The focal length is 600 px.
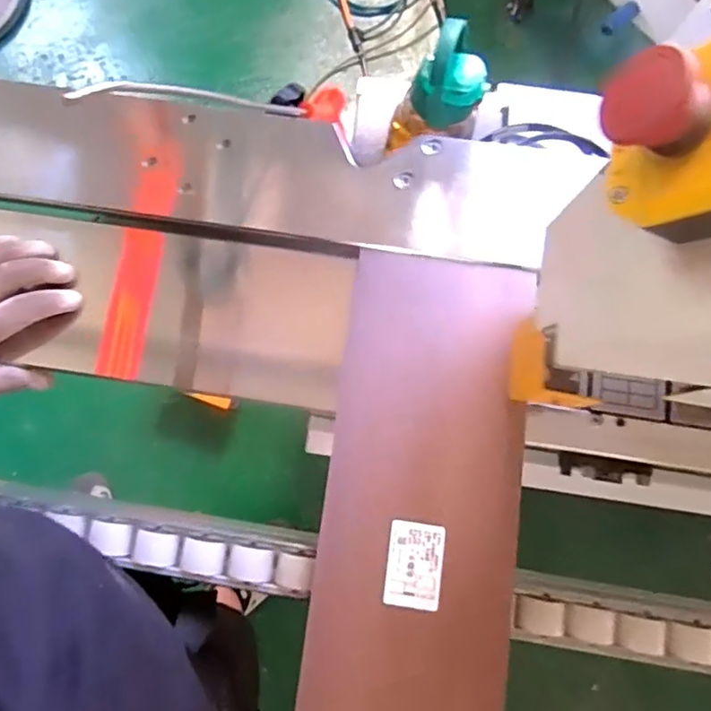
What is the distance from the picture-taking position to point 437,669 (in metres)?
0.459

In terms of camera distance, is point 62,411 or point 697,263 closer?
point 697,263

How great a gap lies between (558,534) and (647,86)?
1.310 metres

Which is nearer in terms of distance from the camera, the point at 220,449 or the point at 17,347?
the point at 17,347

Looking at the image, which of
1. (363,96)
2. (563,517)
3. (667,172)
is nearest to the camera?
(667,172)

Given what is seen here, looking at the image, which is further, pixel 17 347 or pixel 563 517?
pixel 563 517

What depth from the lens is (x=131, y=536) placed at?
0.480 metres

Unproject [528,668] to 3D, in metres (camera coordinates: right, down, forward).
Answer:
(0.449, 0.823, 1.667)

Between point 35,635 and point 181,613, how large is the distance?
19.4cm

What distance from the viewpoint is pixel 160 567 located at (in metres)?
0.480

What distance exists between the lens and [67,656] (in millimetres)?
318

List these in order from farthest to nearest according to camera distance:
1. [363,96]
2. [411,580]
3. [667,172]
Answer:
[363,96] > [411,580] > [667,172]

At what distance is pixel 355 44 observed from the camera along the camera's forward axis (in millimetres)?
1622

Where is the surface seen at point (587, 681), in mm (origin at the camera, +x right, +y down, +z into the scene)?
(574, 815, 1596)

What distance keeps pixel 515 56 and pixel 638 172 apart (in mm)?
1709

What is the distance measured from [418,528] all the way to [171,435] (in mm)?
1136

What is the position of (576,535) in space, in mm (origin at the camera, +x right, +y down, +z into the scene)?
(479, 394, 1387)

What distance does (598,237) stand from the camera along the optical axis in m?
0.454

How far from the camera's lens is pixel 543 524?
4.675ft

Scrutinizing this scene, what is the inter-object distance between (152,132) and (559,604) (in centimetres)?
62.5

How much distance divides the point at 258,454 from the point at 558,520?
2.310ft

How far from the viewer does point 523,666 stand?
166.5cm

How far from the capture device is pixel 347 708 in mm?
451
